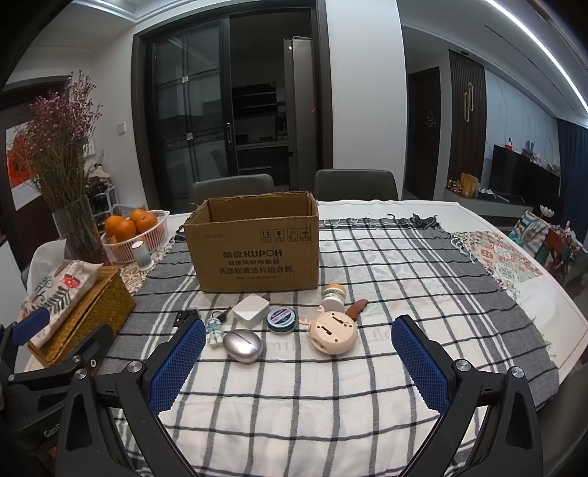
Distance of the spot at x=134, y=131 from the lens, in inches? 50.0 inches
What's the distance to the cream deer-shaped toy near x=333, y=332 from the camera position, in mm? 298 millimeters
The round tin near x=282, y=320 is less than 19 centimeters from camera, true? nope
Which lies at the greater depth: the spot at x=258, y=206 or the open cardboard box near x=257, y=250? the spot at x=258, y=206
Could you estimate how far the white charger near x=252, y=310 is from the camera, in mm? 355 millimeters
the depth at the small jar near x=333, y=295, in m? 0.355 meters
